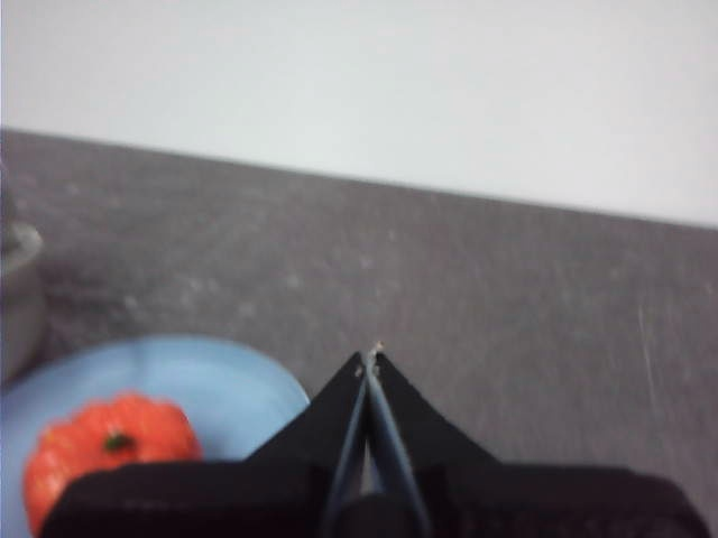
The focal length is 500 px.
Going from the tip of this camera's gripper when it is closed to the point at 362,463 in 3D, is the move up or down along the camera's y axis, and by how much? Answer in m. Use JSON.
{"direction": "down", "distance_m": 0.019}

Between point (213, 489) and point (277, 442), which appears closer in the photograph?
point (213, 489)

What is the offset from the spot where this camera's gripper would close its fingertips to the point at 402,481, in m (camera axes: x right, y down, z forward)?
(0.006, 0.009, -0.052)

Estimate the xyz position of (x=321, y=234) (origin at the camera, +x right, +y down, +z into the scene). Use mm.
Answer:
(-55, -39, 596)

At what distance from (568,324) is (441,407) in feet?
0.578

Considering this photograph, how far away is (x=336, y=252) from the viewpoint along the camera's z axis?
0.559 meters

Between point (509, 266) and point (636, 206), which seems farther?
point (636, 206)

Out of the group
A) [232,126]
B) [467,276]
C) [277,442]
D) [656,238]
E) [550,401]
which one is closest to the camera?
[277,442]

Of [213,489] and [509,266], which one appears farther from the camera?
[509,266]

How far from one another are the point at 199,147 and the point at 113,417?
0.635 metres

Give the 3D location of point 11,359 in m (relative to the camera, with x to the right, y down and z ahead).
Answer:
(-0.218, 0.056, 0.310)

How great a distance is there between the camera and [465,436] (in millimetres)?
88

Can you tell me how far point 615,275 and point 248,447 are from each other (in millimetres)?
441

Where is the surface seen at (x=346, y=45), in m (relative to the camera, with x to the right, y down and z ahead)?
(-0.031, -0.310, 0.707)

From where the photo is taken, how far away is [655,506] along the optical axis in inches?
2.09

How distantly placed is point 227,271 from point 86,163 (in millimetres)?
388

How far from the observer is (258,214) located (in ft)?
2.065

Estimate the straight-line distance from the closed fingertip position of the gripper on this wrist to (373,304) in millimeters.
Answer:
340

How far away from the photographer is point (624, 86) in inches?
26.36

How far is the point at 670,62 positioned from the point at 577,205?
0.706 ft

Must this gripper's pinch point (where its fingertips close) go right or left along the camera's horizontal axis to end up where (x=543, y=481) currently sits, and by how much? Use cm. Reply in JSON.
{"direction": "right", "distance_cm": 1.9}

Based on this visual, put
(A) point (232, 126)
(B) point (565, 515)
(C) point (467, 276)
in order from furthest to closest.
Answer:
1. (A) point (232, 126)
2. (C) point (467, 276)
3. (B) point (565, 515)

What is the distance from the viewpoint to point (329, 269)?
524 mm

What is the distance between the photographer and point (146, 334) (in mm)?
407

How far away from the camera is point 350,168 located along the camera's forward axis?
788mm

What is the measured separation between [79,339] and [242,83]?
492 millimetres

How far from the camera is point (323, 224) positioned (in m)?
0.619
